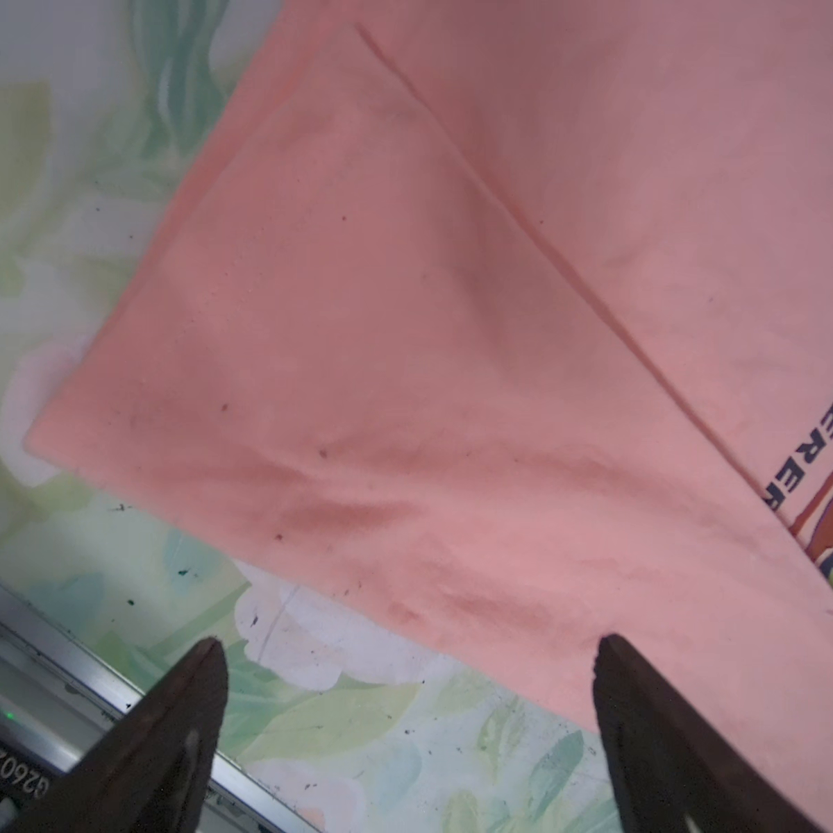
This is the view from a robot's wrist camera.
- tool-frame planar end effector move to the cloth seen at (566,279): right by 5.1 cm, then up by 5.3 cm
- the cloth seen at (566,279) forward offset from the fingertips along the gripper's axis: 8.9 cm
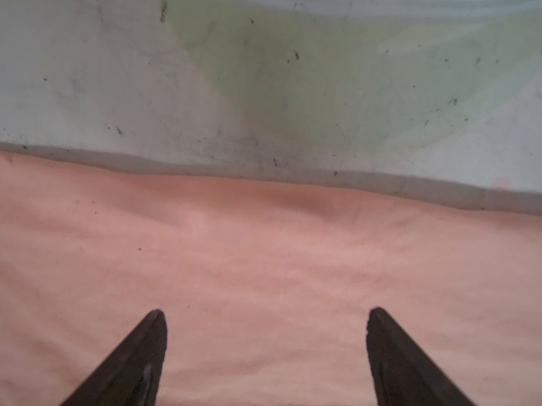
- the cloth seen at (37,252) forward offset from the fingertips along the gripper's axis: 4.5 cm
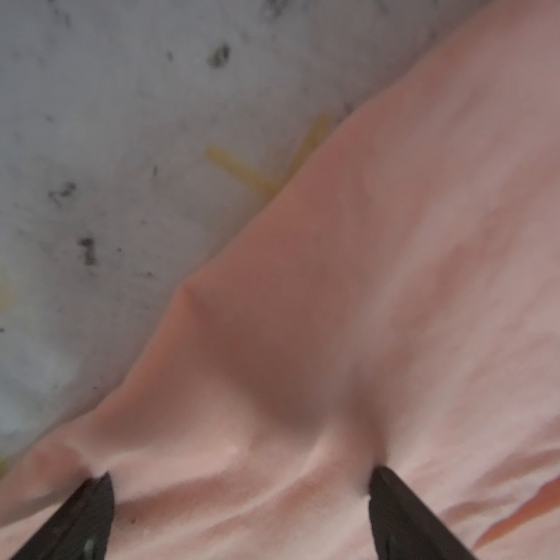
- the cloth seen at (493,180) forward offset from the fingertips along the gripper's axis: 0.6 cm
